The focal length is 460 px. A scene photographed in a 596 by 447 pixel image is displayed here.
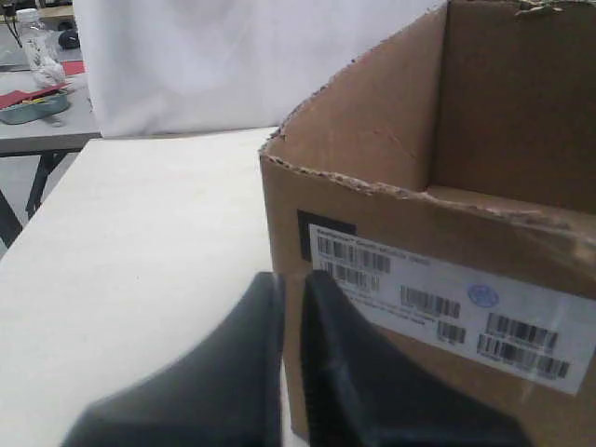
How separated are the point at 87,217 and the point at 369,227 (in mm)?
421

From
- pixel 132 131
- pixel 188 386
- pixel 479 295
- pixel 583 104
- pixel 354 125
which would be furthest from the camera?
pixel 132 131

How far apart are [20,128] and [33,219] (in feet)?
0.951

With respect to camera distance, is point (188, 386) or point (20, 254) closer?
point (188, 386)

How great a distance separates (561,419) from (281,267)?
0.121m

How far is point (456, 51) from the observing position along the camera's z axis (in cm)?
42.6

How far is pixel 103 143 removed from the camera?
2.180 ft

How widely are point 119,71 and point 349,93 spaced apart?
0.442 m

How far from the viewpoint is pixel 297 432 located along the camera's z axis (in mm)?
288

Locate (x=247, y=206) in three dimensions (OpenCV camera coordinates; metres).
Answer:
(-0.054, 0.004, 0.502)

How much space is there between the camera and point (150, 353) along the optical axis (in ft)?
1.121

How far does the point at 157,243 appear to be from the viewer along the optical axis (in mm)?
455

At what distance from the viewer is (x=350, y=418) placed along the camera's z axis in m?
0.054

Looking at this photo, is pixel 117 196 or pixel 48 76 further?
pixel 48 76

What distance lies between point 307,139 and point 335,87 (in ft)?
0.139

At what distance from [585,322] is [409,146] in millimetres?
288

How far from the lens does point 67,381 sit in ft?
1.063

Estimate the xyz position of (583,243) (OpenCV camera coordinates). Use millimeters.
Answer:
(82, 12, 132)

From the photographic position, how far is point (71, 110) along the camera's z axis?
77.4 cm

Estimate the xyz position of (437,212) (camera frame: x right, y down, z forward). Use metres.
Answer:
(0.046, 0.003, 0.150)

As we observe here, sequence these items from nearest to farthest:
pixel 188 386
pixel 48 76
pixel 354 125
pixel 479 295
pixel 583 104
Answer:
1. pixel 188 386
2. pixel 479 295
3. pixel 354 125
4. pixel 583 104
5. pixel 48 76

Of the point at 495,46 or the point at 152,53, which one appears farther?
the point at 152,53

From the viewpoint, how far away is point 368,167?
0.338 metres
